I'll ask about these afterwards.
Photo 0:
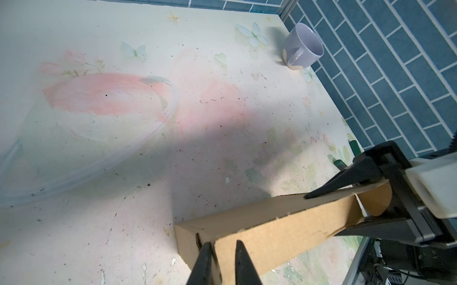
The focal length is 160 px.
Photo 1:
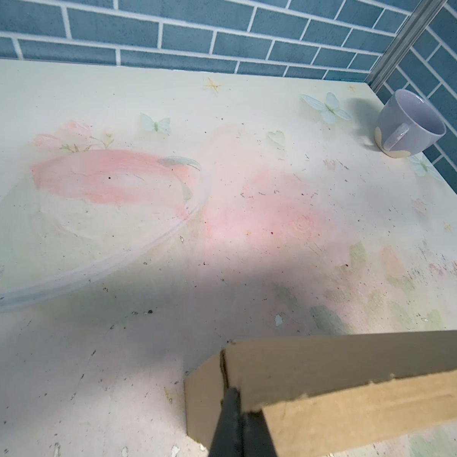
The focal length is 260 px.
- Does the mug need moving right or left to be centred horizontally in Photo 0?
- Left
